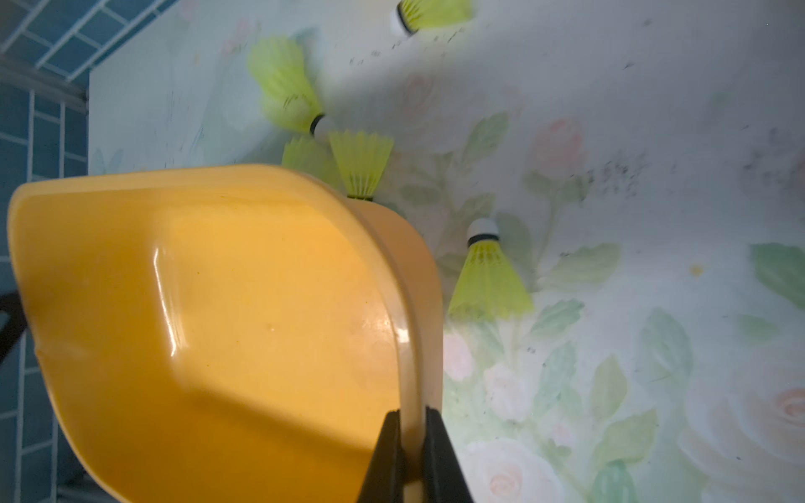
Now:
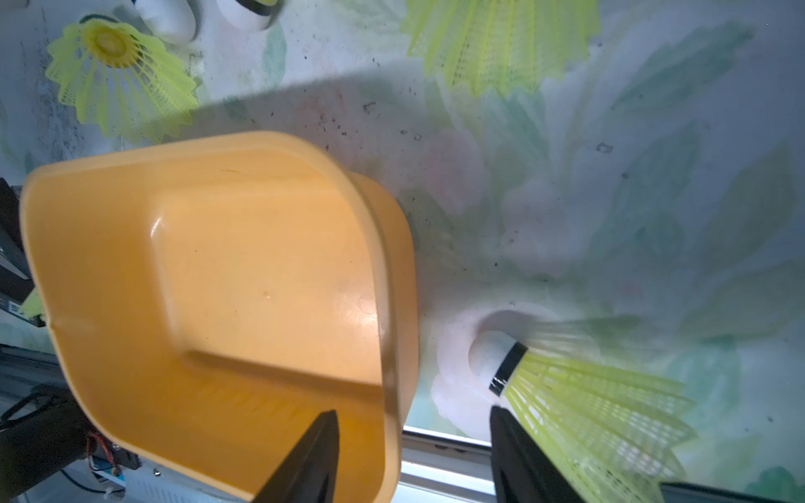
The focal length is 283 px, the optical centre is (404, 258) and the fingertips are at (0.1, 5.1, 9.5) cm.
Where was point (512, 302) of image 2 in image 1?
[497, 438]
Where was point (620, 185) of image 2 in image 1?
[543, 370]
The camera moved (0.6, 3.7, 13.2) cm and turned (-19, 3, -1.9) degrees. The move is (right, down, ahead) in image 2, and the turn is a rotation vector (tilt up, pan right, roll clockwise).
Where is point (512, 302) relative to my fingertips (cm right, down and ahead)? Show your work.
In image 1: (497, 438)
Lens distortion: small
Corrected for the turn = (497, 438) rotated by (19, -3, 1.9) degrees = (466, 326)
Disparity in x = 466 - 512 = -46 px
Pixels from centre = 466 - 404 = 62 px
Depth = (focal length * move right - pixels from centre * move ahead) / disparity = (283 * 0.6 - 62 * 13.2) / (-46) = (169.8 - 818.4) / (-46) = -648.6 / (-46) = 14.1 cm
Right of the camera ≈ 5.4 cm
Down from the camera ≈ 2.0 cm
From the fingertips = (right, down, depth) - fingertips = (5.4, 2.0, 14.1) - (0.1, 5.1, 9.5) = (5.3, -3.1, 4.6) cm
Between the fingers? no
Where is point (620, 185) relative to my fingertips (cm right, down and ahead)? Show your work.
In image 1: (543, 370)
Lens distortion: small
Corrected for the turn = (543, 370) rotated by (19, -3, 1.9) degrees = (514, 273)
Disparity in x = 514 - 620 = -106 px
Pixels from centre = 514 - 404 = 110 px
Depth = (focal length * move right - pixels from centre * move ahead) / disparity = (283 * 0.6 - 110 * 13.2) / (-106) = (169.8 - 1452) / (-106) = -1282.2 / (-106) = 12.1 cm
Right of the camera ≈ 9.3 cm
Down from the camera ≈ -2.9 cm
From the fingertips = (right, down, depth) - fingertips = (9.3, -2.9, 12.1) - (0.1, 5.1, 9.5) = (9.2, -8.0, 2.6) cm
Between the fingers? no
